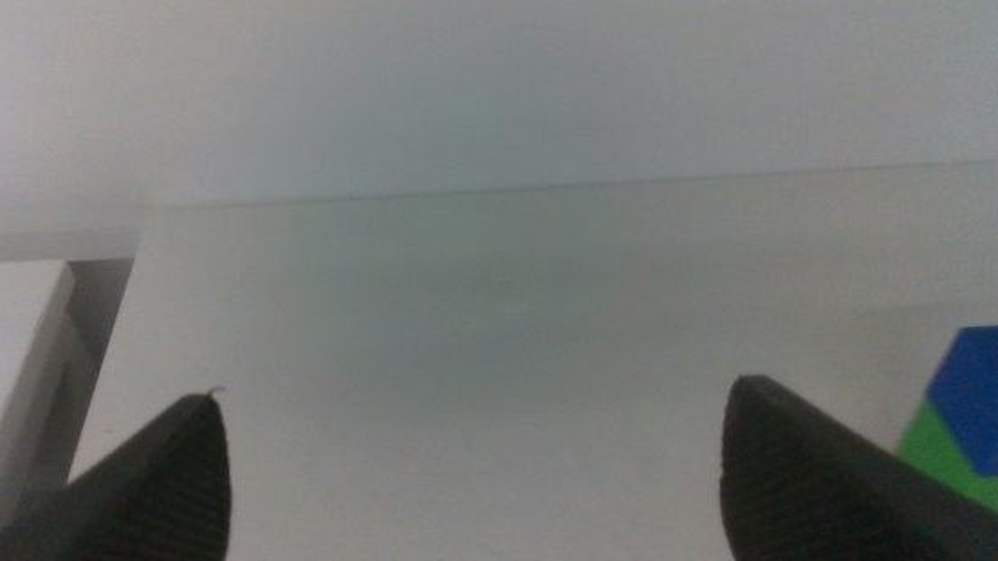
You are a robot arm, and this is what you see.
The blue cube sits 38.0 cm from the camera.
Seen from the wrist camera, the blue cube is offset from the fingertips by 24.2 cm right.
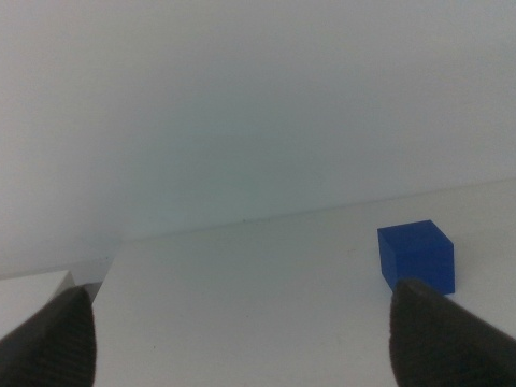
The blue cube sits 42.9 cm from the camera.
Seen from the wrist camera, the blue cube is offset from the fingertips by 16.3 cm right.
